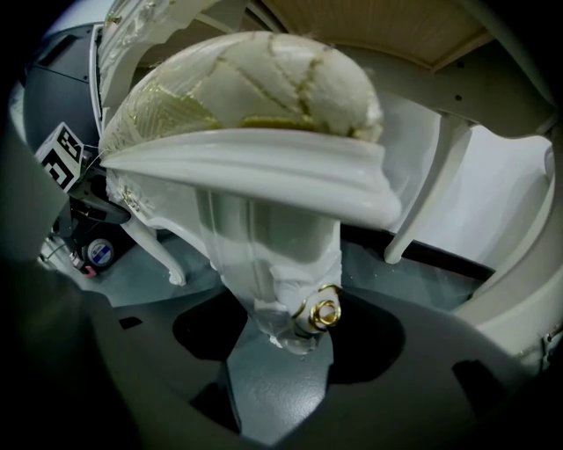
Operator: Work out how far the surface at (x=377, y=270) is from the surface at (x=378, y=273). (in millimetres) Just the number.
Robot: 17
Operator: distance from the surface at (x=385, y=290) to the surface at (x=398, y=186) (millimetres)? Just the number.
Robot: 375
Operator: Of the surface at (x=386, y=250) and the surface at (x=385, y=290), which lies nearer to the camera?
Robot: surface at (x=385, y=290)
Operator: If I'm looking through this camera, how far away is the surface at (x=378, y=273) (millimetres)? Just the number.
Robot: 439
